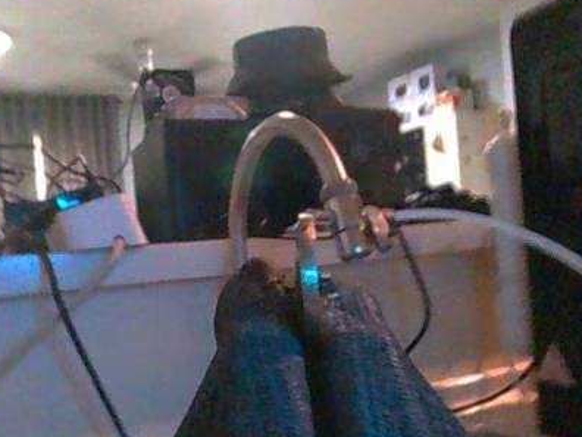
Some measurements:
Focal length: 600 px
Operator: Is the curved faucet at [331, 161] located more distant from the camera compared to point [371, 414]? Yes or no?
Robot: yes
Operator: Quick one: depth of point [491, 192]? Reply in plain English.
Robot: From where the picture was taken, point [491, 192] is about 65.0 centimeters away.
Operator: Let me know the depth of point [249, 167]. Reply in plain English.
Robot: Measured from the camera, point [249, 167] is 51.7 centimeters away.
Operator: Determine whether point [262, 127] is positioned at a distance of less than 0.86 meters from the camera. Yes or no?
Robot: yes
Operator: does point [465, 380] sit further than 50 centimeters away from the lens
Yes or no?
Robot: yes
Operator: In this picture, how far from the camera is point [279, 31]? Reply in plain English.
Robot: In camera coordinates, point [279, 31] has a depth of 76.6 centimeters.
